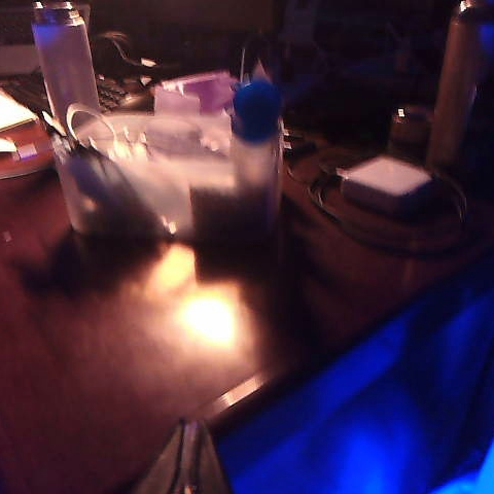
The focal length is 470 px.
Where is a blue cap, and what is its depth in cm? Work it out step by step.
Pixel: (256, 100)
Edge pixels: (255, 141), (258, 81)
Size in the image = sqrt((258 - 255)^2 + (141 - 81)^2) = 60 px
Physical size ≈ 4.6 cm
Distance = focal length * physical size / size in the image = 470 * 4.6 / 60 = 36.0 cm
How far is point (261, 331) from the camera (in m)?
0.352
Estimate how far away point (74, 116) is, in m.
0.525
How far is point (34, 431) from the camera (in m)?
0.281
